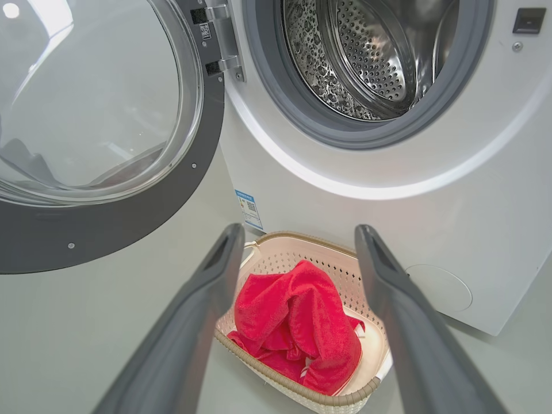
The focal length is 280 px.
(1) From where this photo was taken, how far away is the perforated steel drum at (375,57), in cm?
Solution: Depth: 66.3cm.
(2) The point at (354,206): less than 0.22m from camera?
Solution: no
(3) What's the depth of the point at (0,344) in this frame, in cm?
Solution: Roughly 58.9cm.
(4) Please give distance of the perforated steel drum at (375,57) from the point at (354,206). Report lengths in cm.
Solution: They're about 43.0cm apart.
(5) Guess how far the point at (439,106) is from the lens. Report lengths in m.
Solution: 0.308m or so.
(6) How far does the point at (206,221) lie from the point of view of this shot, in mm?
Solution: About 807mm from the camera.
